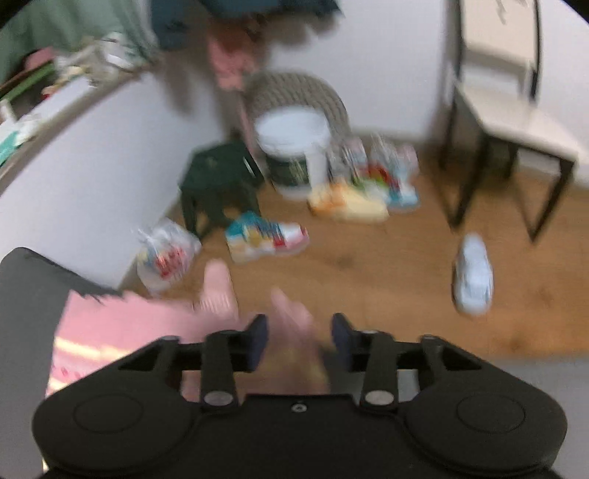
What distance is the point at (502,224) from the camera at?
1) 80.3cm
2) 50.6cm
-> 1) 80.3cm
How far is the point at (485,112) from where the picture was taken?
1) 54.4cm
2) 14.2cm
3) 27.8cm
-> 1) 54.4cm
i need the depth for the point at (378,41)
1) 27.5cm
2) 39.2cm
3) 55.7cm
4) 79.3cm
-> 4) 79.3cm
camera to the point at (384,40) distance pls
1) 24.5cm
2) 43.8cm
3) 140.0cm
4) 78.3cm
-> 4) 78.3cm
